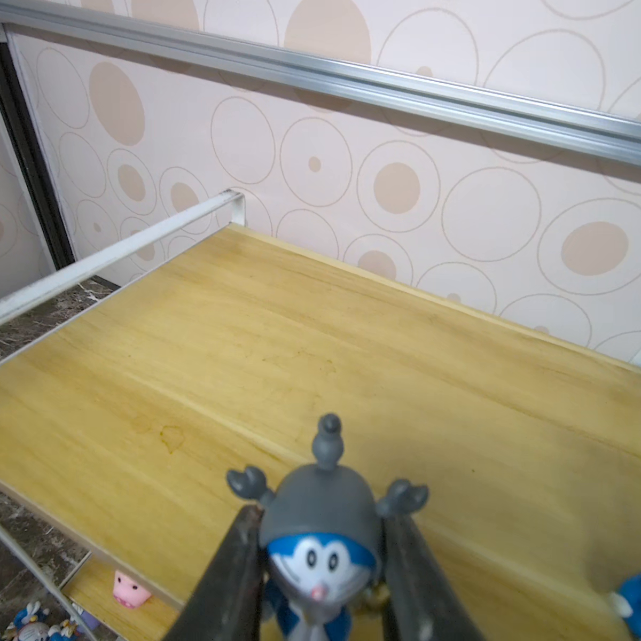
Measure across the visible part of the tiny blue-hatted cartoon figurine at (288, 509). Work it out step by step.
Real size ~ 3.8 cm
Edge pixels: (240, 472), (377, 580)
Apparent size = sqrt((377 - 240)**2 + (580 - 472)**2) = 174 px
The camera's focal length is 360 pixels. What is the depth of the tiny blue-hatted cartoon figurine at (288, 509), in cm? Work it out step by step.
Distance = focal length * real size / apparent size = 360 * 3.8 / 174 = 7.9 cm
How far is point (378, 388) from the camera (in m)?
0.170
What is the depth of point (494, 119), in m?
0.336
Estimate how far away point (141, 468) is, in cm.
12.6
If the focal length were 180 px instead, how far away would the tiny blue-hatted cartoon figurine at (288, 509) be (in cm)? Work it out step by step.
Distance = focal length * real size / apparent size = 180 * 3.8 / 174 = 3.9 cm
